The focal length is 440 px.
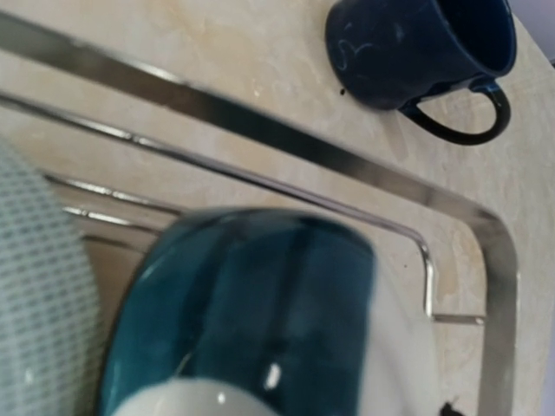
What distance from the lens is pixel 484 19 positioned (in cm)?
24.7

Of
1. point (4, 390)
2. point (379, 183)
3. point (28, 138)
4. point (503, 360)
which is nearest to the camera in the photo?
point (4, 390)

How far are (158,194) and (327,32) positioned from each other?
14.9 centimetres

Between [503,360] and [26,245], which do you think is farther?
[503,360]

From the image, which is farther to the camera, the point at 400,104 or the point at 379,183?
the point at 400,104

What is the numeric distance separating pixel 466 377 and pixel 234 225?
285 mm

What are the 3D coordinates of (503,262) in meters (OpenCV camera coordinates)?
(0.080, 0.019, 0.142)

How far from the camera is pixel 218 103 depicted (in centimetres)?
9.1

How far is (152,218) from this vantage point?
0.192 m

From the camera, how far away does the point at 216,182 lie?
212 millimetres

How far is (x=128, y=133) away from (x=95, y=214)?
4.0 centimetres

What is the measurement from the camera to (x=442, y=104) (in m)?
0.326

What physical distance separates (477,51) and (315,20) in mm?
102

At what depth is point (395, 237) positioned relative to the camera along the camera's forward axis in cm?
27.6

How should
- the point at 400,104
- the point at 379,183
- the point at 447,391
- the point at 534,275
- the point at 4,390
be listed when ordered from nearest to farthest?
the point at 4,390, the point at 379,183, the point at 400,104, the point at 447,391, the point at 534,275

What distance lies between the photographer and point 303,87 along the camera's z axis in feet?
0.821

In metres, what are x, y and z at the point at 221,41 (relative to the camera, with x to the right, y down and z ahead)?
(-0.027, -0.088, 0.224)

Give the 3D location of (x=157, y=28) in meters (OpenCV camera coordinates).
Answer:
(-0.057, -0.089, 0.205)

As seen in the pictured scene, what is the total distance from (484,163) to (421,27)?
187 millimetres

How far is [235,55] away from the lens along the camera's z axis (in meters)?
0.227

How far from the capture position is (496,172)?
0.359 meters

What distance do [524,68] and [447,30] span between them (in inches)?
12.14

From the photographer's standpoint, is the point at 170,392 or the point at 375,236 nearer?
the point at 170,392
